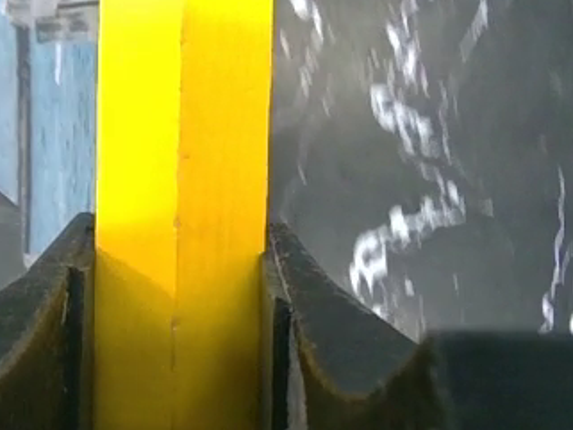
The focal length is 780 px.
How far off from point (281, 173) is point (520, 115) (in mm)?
115

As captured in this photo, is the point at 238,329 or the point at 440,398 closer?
the point at 440,398

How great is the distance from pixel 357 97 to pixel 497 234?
0.304 ft

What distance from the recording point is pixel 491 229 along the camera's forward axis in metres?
0.37

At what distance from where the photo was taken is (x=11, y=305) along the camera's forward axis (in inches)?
3.84

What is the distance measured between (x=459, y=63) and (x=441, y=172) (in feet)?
0.17

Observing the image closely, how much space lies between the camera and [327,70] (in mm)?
355

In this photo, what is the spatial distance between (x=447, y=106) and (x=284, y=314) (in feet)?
0.93

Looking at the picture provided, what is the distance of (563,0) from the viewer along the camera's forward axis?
0.36 metres

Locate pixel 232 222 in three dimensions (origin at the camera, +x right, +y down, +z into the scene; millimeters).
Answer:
(-8, 1, 115)

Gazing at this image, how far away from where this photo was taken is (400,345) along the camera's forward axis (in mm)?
87

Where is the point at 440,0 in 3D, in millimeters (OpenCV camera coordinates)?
(70, -99, 354)

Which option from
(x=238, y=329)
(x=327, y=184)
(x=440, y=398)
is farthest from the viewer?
(x=327, y=184)

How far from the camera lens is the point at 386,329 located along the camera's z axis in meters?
0.09

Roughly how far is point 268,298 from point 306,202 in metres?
0.26

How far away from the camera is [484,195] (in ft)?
1.22

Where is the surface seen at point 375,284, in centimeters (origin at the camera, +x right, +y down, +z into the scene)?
(4.1, 3.2, 37.3)

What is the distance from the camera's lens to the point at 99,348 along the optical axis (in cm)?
9.9

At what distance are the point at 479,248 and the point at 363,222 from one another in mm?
56

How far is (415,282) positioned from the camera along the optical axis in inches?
14.76

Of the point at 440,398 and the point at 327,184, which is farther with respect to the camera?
the point at 327,184

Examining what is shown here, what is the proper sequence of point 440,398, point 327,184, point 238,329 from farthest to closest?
point 327,184, point 238,329, point 440,398
